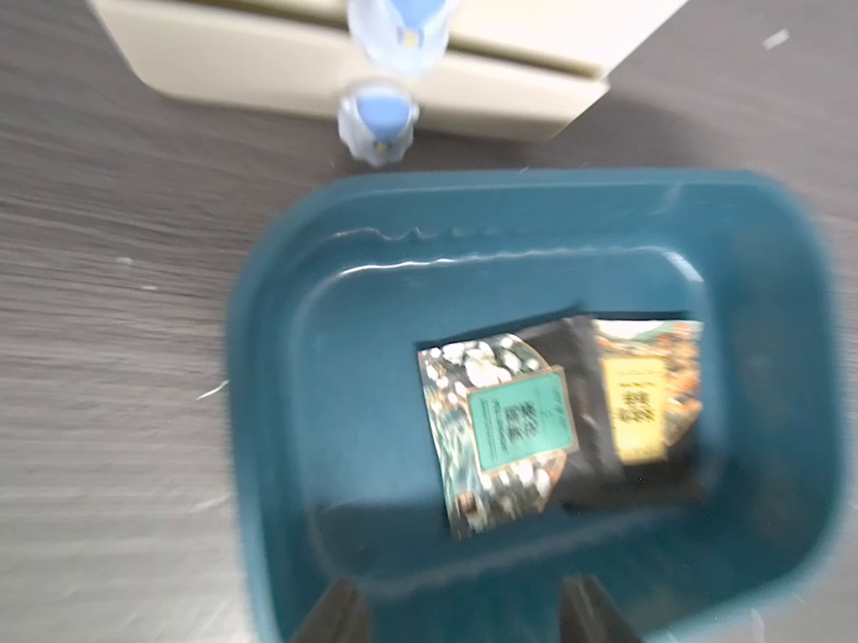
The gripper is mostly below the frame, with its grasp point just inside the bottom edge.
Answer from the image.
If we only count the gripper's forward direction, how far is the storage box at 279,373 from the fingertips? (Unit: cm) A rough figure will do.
10 cm
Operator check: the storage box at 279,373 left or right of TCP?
left
